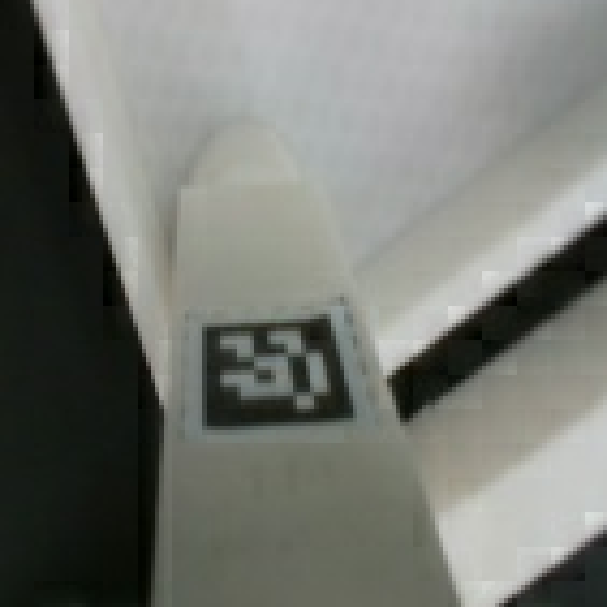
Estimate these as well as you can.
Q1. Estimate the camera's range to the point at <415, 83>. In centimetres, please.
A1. It's about 17.7 cm away.

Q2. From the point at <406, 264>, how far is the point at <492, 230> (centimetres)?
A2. ~2.1 cm

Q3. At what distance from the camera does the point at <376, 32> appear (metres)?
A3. I'd estimate 0.173 m.

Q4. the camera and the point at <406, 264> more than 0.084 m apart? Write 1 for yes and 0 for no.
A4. 1

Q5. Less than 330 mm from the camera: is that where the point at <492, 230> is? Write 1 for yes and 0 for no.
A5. 1

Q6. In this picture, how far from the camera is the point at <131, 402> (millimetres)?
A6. The camera is 185 mm from the point at <131, 402>.

